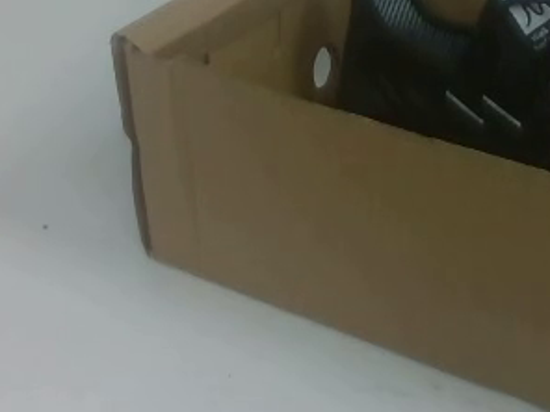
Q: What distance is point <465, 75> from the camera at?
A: It's about 58 cm away.
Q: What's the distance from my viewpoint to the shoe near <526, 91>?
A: 56 cm from the camera.
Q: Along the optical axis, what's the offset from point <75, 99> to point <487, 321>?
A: I'd say -26 cm.
